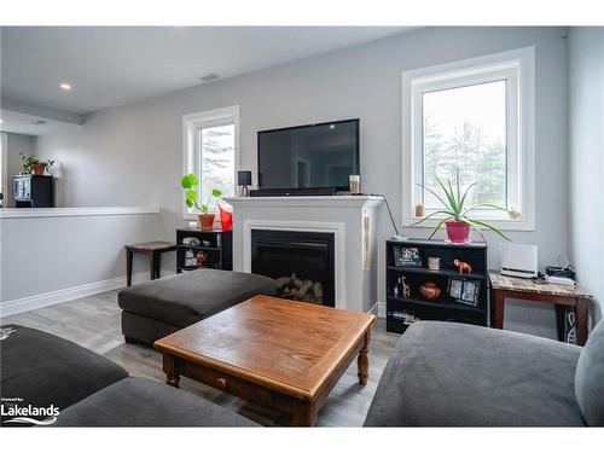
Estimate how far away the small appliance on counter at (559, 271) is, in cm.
204.7
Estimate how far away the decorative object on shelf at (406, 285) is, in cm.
252.0
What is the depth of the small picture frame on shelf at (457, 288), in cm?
232.2
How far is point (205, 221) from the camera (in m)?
3.531
